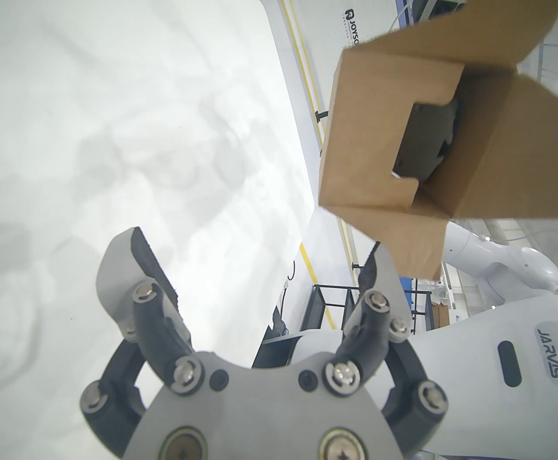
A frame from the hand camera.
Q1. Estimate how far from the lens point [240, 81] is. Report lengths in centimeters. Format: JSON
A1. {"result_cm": 38.7}

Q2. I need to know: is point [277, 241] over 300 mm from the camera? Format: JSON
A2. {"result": true}

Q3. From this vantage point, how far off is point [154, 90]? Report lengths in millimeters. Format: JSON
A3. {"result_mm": 239}

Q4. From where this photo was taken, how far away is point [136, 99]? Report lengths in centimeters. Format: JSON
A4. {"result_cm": 22.1}

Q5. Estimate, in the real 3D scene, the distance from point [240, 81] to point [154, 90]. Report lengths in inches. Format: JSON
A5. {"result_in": 8.2}

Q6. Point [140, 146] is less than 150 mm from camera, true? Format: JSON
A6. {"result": false}

